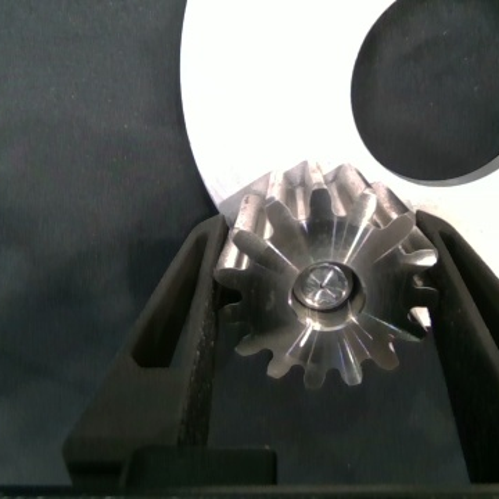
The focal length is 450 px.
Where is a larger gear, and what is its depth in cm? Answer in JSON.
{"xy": [327, 258], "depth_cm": 9.8}
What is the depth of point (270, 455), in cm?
6.0
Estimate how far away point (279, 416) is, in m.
0.160
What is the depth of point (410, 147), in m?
0.125
